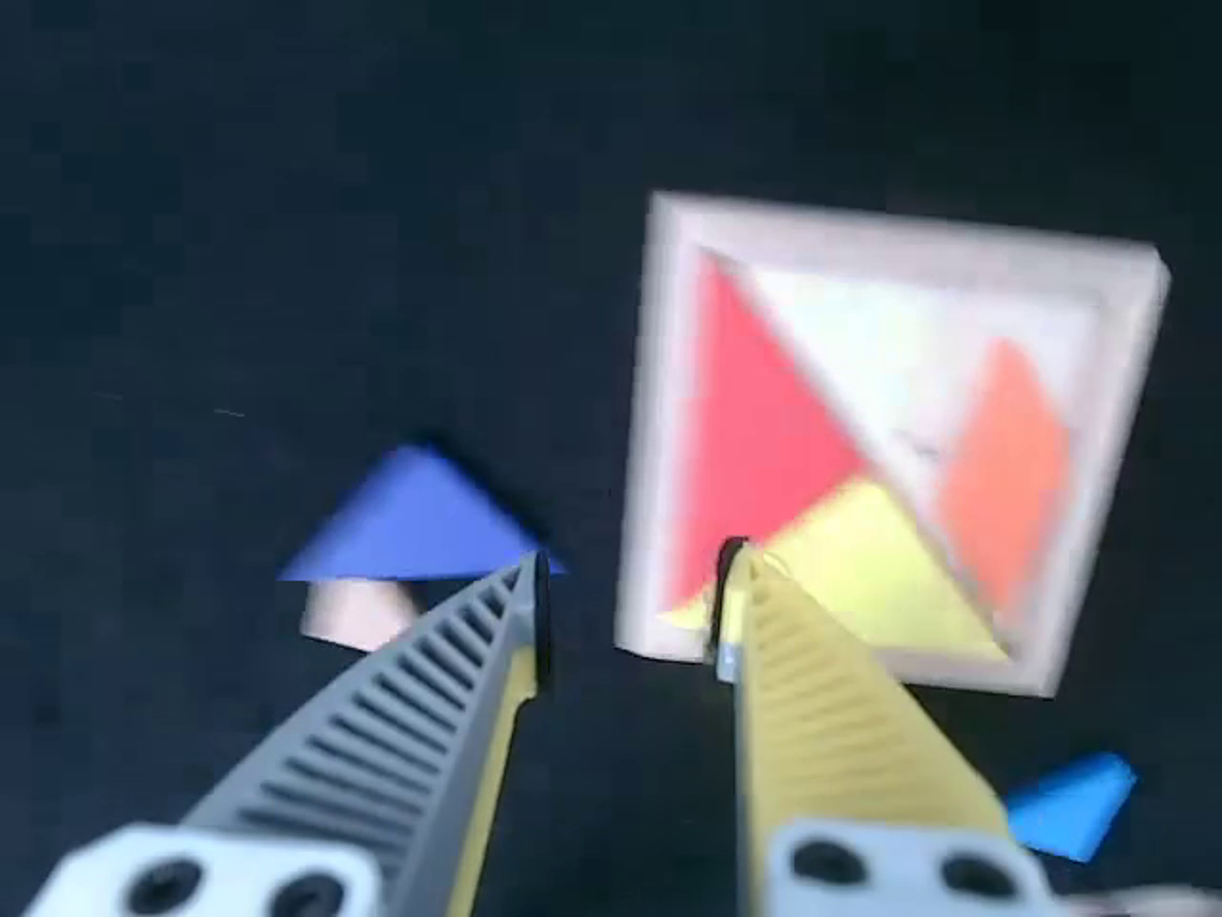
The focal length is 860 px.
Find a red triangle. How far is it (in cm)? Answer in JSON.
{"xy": [770, 449], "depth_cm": 22.7}
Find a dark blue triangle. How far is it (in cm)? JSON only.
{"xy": [417, 520], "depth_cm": 22.3}
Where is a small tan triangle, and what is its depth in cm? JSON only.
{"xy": [363, 616], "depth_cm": 23.9}
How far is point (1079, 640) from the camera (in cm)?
24.9
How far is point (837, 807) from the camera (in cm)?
8.2
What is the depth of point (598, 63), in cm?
19.4
